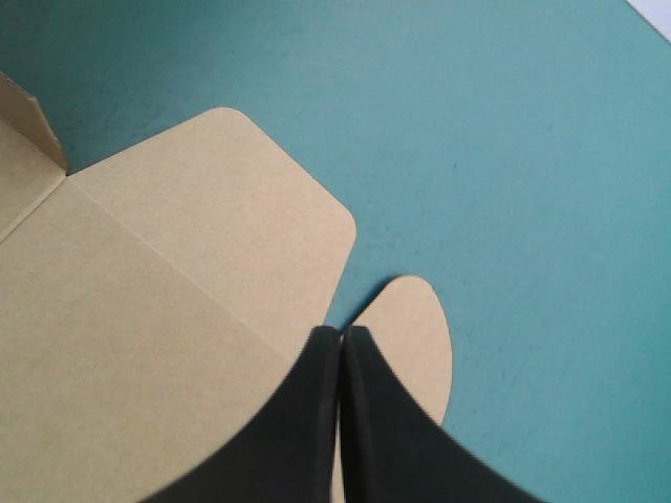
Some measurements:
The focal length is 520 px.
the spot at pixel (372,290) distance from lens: 0.34 metres
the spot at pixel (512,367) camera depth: 0.37 metres
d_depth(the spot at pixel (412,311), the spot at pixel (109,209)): 0.05 metres
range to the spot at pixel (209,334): 0.31 metres
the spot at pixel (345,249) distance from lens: 0.34 metres
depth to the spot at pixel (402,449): 0.07 metres
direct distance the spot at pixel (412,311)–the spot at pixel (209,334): 0.13 metres
